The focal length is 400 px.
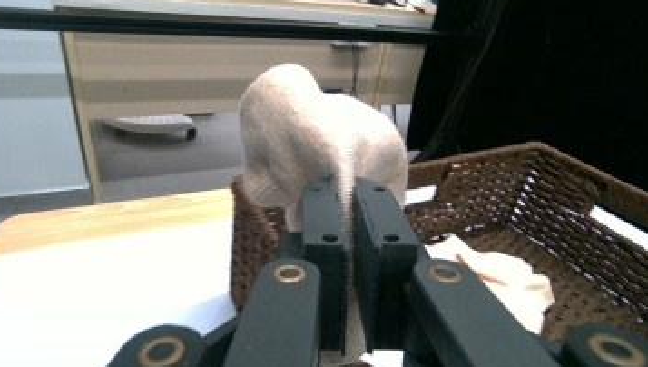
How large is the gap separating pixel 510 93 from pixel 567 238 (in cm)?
127.4

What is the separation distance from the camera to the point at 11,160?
48.32 inches

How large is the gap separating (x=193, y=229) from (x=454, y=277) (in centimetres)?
39.9

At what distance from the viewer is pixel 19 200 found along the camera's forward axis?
1.294 meters

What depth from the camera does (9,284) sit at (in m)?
0.331

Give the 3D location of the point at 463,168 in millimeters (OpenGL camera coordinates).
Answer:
(149, 16, -433)

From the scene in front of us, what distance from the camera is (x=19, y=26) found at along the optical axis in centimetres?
91.1

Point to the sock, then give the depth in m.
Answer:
(316, 138), 0.122 m

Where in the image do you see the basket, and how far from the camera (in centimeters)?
(552, 177), 46.8 centimeters

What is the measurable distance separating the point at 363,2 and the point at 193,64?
2.425ft

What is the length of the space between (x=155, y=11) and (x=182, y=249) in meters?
1.058

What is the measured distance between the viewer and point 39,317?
30.8cm

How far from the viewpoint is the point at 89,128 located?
130.1 cm

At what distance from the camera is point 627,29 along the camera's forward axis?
3.985 ft

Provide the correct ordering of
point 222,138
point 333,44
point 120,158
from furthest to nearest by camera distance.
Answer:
point 222,138 > point 120,158 > point 333,44

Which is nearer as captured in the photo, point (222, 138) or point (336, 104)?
point (336, 104)

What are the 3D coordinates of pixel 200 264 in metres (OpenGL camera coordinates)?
(-0.125, -0.081, -0.389)

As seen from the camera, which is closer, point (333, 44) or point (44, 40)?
point (44, 40)

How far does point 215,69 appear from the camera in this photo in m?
1.412
